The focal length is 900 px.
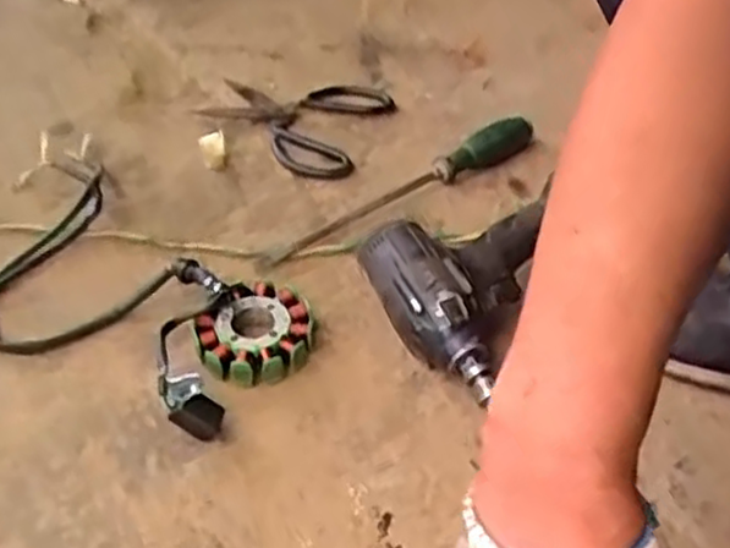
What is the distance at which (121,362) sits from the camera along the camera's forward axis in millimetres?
664

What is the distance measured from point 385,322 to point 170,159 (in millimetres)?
287

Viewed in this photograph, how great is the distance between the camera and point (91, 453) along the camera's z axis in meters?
0.604

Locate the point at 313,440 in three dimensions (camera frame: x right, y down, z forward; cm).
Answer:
(-3.6, 11.7, 63.5)

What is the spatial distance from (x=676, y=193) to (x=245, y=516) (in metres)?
0.344

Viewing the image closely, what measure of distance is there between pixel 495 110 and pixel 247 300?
448 mm

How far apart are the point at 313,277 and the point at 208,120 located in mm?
246

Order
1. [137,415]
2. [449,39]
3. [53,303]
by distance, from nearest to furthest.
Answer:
[137,415]
[53,303]
[449,39]

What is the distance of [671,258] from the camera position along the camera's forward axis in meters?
0.367

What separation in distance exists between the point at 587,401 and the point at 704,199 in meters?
0.098

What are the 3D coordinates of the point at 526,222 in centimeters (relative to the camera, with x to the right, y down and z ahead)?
(13.1, -4.2, 72.8)

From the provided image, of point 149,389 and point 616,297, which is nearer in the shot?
point 616,297

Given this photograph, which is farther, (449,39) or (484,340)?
(449,39)

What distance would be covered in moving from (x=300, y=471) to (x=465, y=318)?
0.155 meters

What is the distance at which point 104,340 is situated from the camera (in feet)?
2.218

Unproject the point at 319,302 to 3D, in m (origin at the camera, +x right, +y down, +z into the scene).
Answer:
(-0.035, 0.022, 0.707)

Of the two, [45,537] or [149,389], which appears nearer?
[45,537]

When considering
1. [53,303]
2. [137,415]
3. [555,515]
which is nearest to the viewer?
[555,515]

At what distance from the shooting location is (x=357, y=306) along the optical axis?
0.701 meters

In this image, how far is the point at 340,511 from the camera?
581mm

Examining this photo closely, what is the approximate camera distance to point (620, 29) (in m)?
0.379

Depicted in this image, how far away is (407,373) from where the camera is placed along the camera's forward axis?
653 millimetres

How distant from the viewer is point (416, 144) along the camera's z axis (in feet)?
3.055
